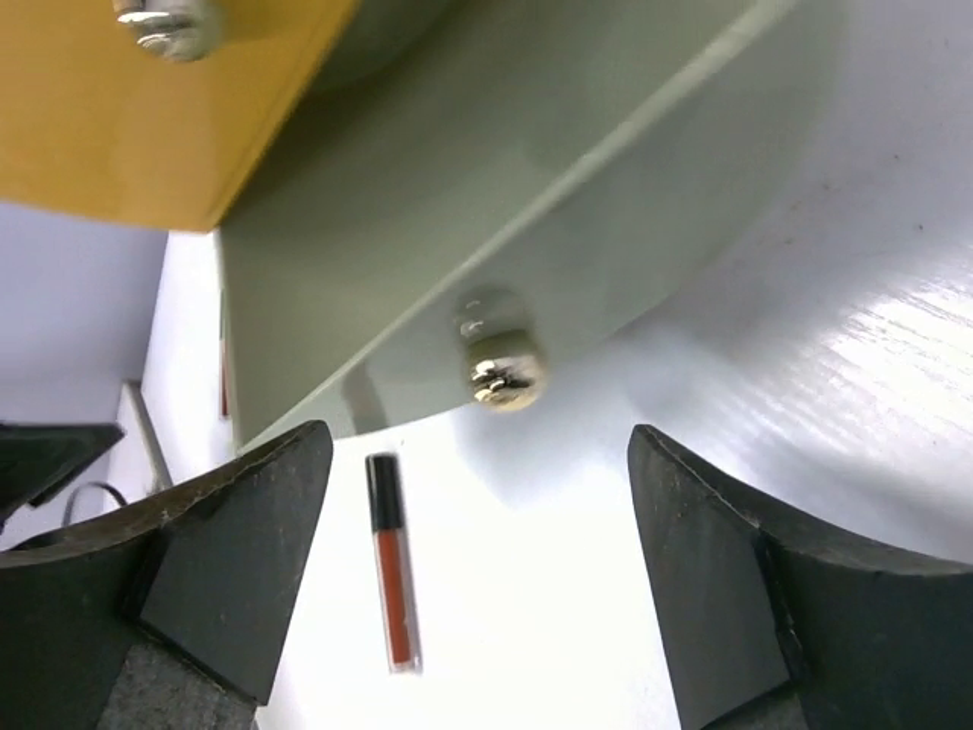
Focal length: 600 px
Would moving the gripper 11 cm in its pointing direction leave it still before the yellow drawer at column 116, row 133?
No
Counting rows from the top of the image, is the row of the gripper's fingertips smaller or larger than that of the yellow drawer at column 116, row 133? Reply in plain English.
The row number is larger for the gripper's fingertips.
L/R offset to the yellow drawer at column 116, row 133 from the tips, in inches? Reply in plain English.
To be in line with the yellow drawer at column 116, row 133, the fingertips should slide 4.5 in to the left.
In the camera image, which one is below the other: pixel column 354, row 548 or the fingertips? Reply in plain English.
Pixel column 354, row 548 appears below the fingertips in the camera image.
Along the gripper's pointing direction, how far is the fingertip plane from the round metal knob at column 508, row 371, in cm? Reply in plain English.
Along the gripper's pointing direction, the round metal knob at column 508, row 371 lies ahead of the fingertips by 1.7 cm.
